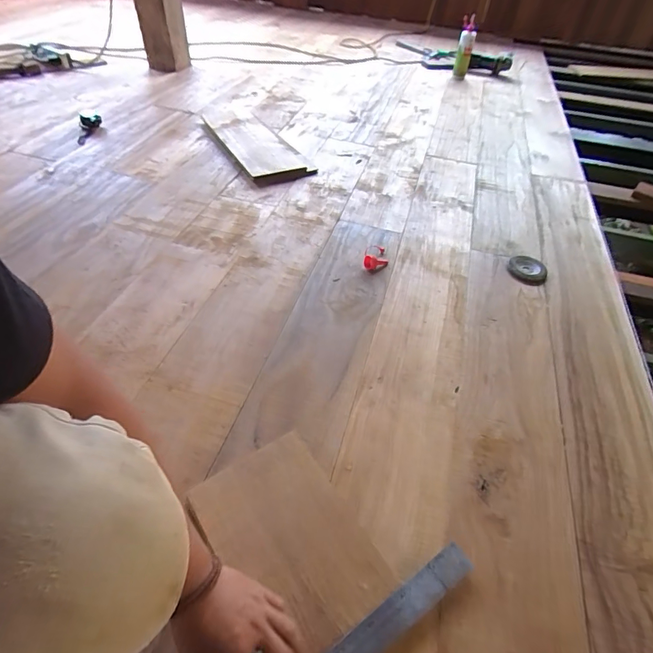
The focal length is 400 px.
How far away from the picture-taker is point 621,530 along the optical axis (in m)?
0.568

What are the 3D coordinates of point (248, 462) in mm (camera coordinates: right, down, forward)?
(-115, 201, 584)

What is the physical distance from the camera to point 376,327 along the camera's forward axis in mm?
806

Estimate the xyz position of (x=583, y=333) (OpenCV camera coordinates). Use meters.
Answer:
(0.552, 0.016, 0.860)

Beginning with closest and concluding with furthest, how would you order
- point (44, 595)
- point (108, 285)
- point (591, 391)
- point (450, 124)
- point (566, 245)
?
point (44, 595) → point (591, 391) → point (108, 285) → point (566, 245) → point (450, 124)

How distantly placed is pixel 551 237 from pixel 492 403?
69.6 centimetres

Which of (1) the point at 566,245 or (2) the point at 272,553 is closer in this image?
(2) the point at 272,553

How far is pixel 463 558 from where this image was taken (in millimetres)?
512

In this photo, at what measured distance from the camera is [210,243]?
975 mm

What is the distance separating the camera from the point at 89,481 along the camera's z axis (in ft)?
0.671

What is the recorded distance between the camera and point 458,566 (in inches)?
19.80

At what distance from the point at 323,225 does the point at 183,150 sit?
0.616 meters

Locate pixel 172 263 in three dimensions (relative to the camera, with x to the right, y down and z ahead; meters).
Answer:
(-0.355, -0.146, 0.921)

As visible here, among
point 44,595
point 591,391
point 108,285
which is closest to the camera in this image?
point 44,595

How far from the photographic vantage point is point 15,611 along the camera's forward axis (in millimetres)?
162

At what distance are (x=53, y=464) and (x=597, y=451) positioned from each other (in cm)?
75.4

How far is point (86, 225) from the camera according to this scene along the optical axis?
3.294ft

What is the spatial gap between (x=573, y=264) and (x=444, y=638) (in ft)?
3.166

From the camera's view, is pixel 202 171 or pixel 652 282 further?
pixel 202 171

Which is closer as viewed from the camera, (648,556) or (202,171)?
(648,556)

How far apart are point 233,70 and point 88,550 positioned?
2411 mm

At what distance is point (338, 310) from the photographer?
2.742 ft

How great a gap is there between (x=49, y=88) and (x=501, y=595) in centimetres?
227.2
